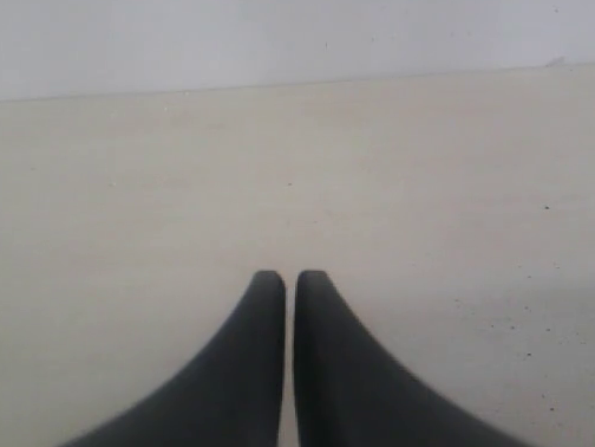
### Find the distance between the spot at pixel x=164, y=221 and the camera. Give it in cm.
I'd say 46.4 centimetres.

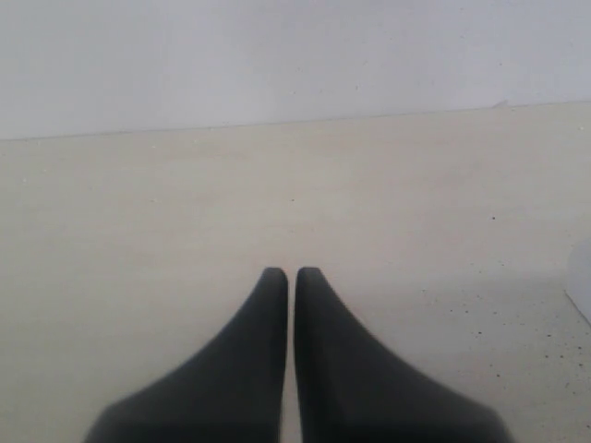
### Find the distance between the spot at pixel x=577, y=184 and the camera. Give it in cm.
I'd say 51.1 centimetres.

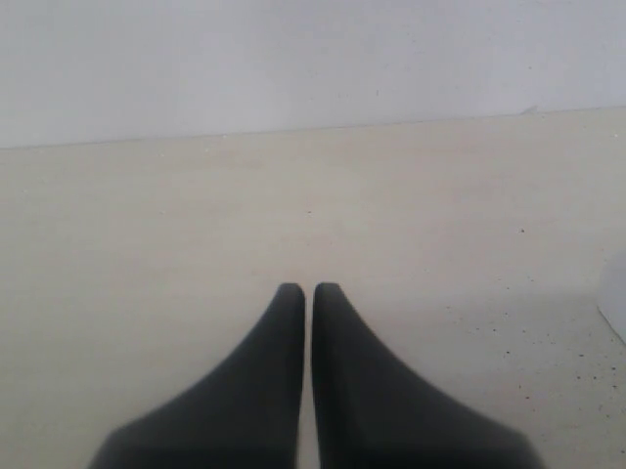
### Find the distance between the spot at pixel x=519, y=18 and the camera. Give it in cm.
I'd say 62.2 centimetres.

